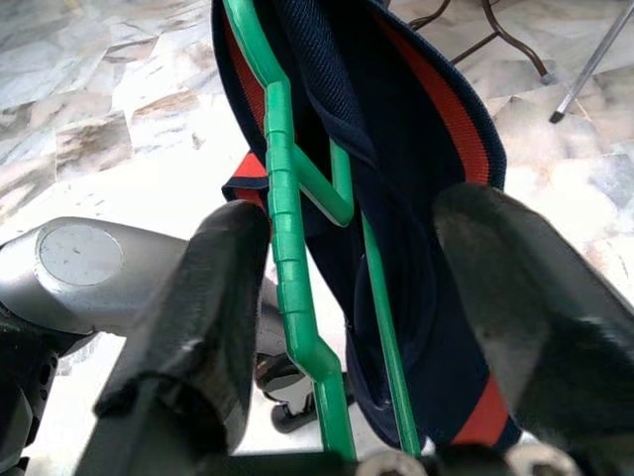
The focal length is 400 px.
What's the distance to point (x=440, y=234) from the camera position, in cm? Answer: 9.5 cm
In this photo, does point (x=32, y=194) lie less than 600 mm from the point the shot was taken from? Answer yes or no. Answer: no
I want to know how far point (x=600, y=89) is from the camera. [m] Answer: 1.209 m
